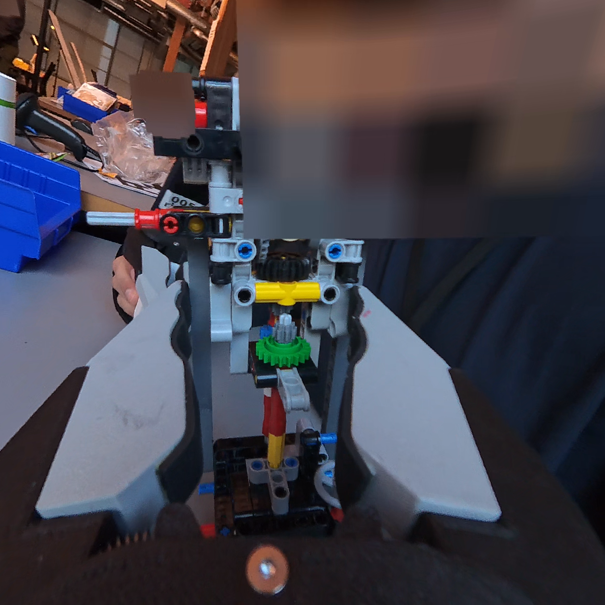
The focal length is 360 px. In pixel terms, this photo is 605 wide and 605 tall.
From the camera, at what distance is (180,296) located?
0.117 meters

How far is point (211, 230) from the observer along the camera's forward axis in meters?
0.124

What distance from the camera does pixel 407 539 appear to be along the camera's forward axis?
6.6 centimetres

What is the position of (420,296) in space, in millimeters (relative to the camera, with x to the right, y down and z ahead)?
(114, -4, 369)

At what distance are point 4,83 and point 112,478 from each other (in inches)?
28.61

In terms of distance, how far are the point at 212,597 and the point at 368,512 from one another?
0.027 metres

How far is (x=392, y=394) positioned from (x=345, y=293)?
66 millimetres

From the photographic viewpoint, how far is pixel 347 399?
83 millimetres

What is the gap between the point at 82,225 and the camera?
0.605 metres

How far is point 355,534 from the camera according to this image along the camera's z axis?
5.6 cm

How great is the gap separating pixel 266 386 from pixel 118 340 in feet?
0.188

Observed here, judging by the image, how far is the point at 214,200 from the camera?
0.121 m

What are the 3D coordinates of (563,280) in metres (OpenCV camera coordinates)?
(0.189, -0.015, 0.284)

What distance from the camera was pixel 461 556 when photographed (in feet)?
0.181

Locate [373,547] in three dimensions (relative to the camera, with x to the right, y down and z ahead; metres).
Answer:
(0.010, 0.036, 0.052)

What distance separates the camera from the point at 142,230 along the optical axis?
1.095 feet
